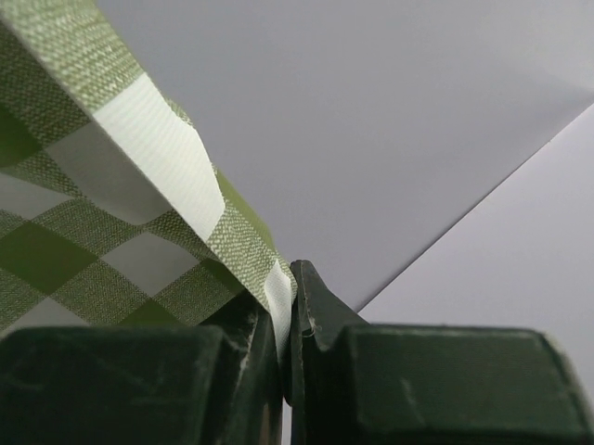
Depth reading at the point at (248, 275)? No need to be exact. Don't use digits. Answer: four inches
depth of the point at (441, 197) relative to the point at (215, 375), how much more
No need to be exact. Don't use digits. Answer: twenty inches
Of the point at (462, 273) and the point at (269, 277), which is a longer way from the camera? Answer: the point at (462, 273)
